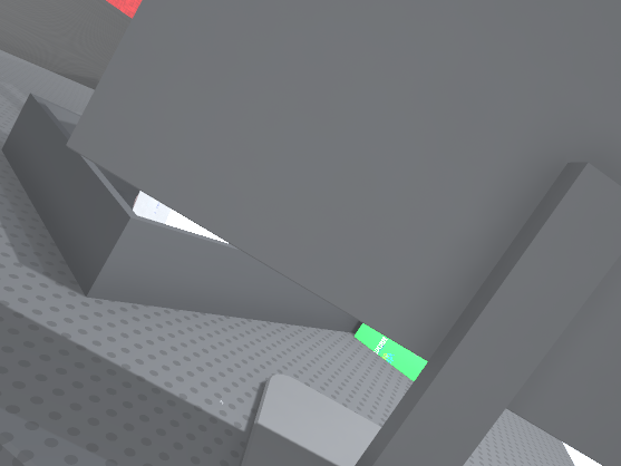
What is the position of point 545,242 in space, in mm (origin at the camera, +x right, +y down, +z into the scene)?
(150, 6, 278)

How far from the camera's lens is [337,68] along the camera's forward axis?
0.296 meters

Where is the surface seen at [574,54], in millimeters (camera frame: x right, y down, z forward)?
(171, -116, 286)

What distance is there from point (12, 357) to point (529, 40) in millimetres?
367

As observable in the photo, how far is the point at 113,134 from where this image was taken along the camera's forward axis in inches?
12.17

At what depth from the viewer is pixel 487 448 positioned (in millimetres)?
547

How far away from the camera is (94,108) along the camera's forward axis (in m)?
0.307

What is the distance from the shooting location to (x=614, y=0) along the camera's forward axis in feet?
0.919

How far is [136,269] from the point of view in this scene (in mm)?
398

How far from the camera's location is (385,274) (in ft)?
1.029

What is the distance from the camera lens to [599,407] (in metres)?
0.321

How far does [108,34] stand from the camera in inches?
52.85

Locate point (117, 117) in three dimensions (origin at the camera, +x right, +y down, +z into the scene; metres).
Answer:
(-0.119, -0.072, 0.308)
